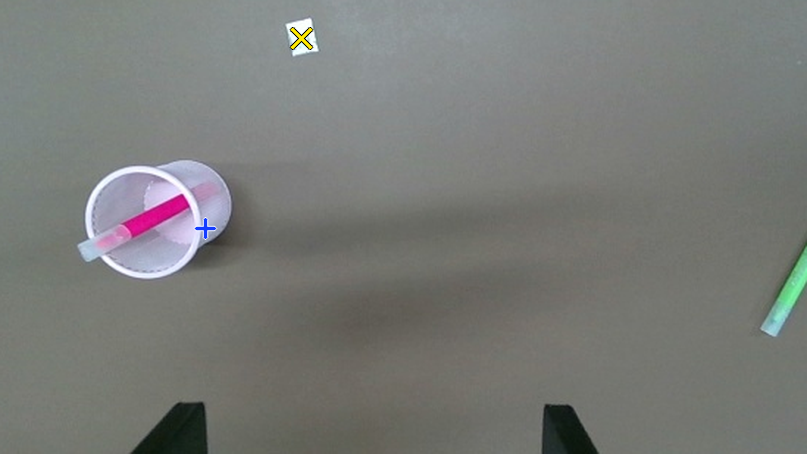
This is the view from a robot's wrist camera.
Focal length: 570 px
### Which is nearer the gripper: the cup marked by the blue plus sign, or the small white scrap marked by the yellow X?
the cup

